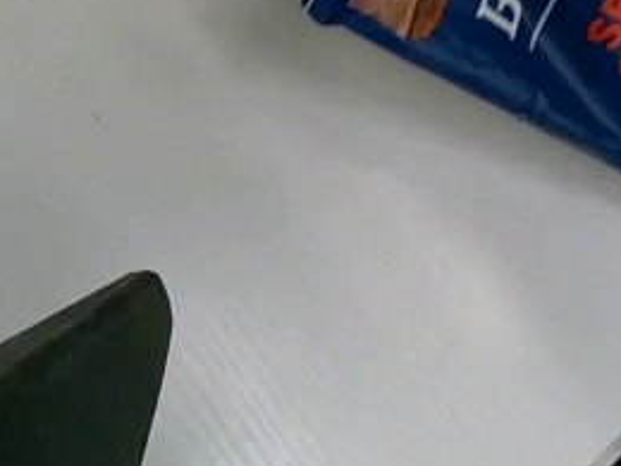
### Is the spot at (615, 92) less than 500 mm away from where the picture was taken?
Yes.

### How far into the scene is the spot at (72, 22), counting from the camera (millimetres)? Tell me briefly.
334 mm or so.

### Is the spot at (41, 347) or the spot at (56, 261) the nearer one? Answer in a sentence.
The spot at (41, 347) is closer.

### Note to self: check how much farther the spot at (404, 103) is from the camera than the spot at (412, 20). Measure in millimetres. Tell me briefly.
68 mm, approximately.

